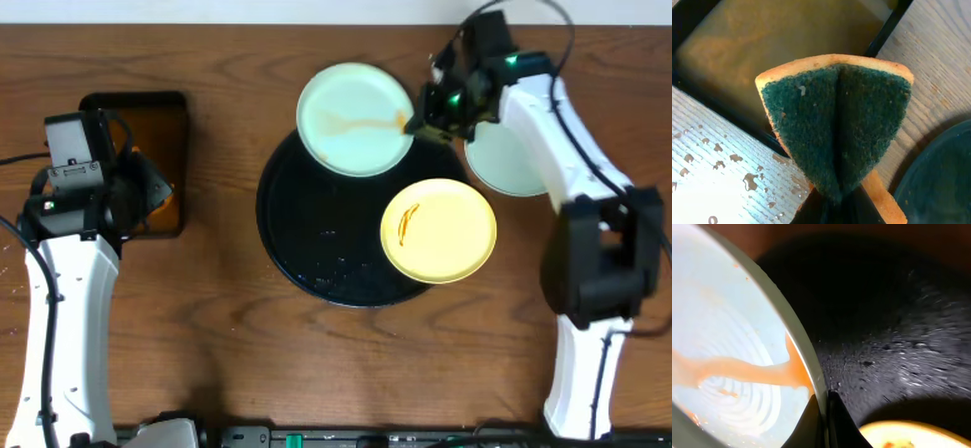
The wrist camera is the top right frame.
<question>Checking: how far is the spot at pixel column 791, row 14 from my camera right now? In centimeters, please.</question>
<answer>It's about 27.5 cm away.</answer>
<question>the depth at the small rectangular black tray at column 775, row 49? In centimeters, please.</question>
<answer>I'd estimate 26.9 cm.</answer>
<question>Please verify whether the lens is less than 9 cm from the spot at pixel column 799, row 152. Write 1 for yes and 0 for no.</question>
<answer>1</answer>
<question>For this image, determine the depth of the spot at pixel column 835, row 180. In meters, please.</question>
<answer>0.076 m or so.</answer>
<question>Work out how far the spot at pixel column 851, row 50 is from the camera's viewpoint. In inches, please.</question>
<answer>It's 11.2 in away.</answer>
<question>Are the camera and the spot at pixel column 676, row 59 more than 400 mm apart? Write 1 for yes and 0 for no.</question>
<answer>0</answer>
